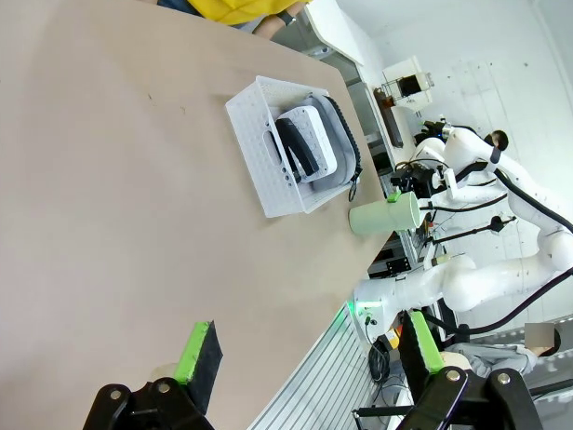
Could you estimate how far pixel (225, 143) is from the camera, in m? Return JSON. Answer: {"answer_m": 0.484}
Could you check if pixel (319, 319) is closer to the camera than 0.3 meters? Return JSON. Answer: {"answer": false}
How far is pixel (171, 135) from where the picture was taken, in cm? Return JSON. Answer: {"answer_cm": 39.8}
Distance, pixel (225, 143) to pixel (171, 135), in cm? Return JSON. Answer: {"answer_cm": 10.2}
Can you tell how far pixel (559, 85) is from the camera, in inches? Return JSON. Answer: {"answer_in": 86.3}
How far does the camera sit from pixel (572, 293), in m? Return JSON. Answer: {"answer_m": 2.389}
